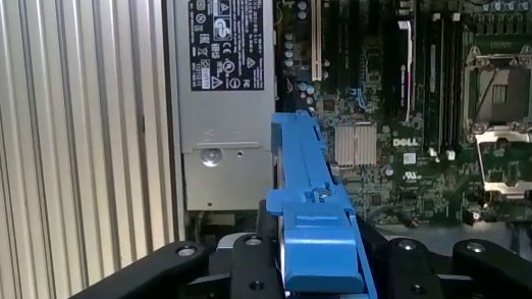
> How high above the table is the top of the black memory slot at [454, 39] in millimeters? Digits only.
25
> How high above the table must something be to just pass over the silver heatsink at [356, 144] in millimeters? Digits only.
28
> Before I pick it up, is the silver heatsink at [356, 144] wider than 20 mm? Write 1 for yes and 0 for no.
1
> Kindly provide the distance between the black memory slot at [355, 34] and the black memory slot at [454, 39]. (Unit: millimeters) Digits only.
103
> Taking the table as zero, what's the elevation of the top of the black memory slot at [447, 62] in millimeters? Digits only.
25
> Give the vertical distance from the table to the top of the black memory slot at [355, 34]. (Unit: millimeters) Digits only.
25
